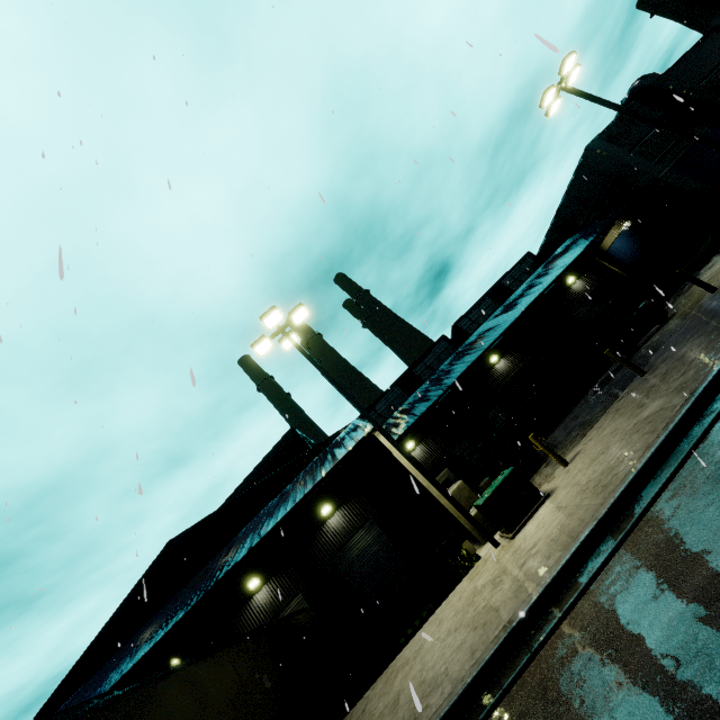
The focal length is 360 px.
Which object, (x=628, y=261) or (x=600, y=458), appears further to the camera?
(x=628, y=261)

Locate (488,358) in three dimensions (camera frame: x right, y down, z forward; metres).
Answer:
(9.89, -0.13, 27.64)

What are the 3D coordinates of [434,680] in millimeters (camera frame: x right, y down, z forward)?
(1292, 5529, 6219)

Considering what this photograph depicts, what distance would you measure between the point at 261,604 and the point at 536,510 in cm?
1549

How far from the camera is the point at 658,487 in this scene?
5.34 metres

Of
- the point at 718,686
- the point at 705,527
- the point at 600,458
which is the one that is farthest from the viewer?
the point at 600,458

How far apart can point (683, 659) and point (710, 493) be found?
2261 millimetres

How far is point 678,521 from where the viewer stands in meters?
4.45

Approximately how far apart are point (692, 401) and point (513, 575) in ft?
14.6

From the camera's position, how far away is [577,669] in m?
3.93

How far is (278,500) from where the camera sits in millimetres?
18281

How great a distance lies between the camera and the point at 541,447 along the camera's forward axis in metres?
10.3

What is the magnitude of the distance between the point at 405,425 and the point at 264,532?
10106mm

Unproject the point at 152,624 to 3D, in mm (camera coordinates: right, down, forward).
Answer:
(-9531, 12166, 16531)

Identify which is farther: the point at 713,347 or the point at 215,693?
the point at 215,693

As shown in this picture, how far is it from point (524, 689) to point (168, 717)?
8.14 metres

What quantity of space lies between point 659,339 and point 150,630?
80.4 ft

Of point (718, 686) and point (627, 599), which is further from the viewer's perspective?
point (627, 599)

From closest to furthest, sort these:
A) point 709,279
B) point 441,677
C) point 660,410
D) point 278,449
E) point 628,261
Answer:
point 441,677, point 660,410, point 709,279, point 278,449, point 628,261

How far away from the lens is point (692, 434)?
5.73 metres

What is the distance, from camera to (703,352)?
7.69m

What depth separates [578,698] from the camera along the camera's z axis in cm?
361

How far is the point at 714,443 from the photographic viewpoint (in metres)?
5.13
